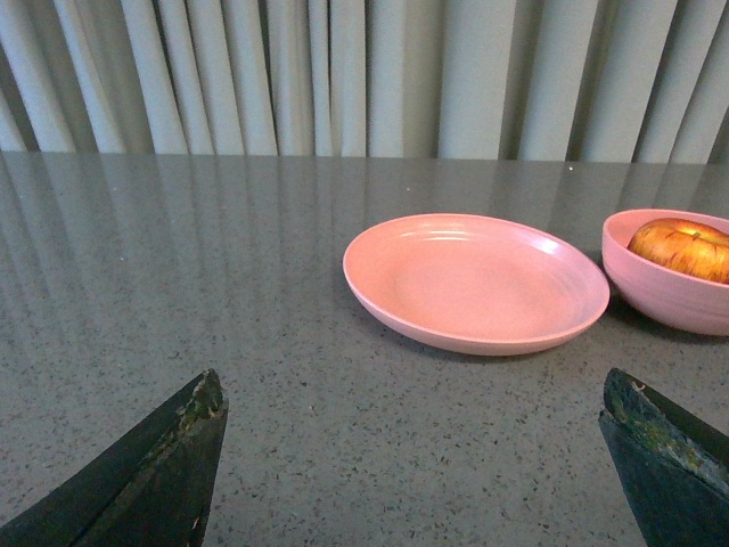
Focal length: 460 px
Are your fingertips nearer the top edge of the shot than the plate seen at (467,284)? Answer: no
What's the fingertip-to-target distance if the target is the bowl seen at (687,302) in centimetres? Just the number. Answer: 27.0
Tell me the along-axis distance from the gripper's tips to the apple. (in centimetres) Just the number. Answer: 19.7
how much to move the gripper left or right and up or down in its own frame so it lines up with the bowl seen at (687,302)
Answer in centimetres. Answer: right: 19.7; down: 8.6
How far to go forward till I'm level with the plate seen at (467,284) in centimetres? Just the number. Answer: 23.8
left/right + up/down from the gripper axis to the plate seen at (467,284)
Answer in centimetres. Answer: right: 7.5; down: 11.7
